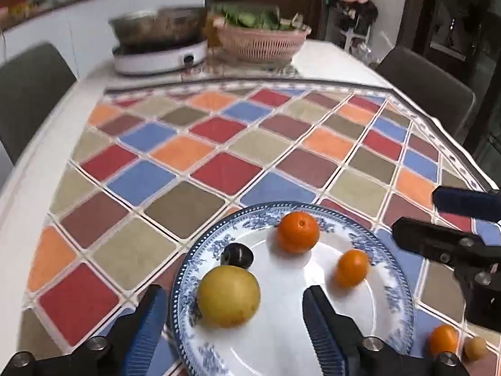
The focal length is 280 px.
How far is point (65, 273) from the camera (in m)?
0.238
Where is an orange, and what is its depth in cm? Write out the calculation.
Position in the image: (299, 231)
Edges: (277, 232), (319, 232)
Span in the image = 319 − 277 = 42 px
Physical span ≈ 3.9 cm
Distance from the camera = focal length × physical span / span in the image = 280 × 3.9 / 42 = 26.0 cm
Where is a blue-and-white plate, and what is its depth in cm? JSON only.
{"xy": [261, 370], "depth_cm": 18.8}
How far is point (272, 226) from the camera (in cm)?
27.4
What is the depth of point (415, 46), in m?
1.281
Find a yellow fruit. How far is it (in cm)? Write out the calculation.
Position in the image: (228, 292)
Edges: (197, 289), (258, 304)
Span in the image = √((258 − 197)² + (304 − 289)²) = 63 px
Physical span ≈ 4.5 cm
Distance from the camera = focal length × physical span / span in the image = 280 × 4.5 / 63 = 20.0 cm
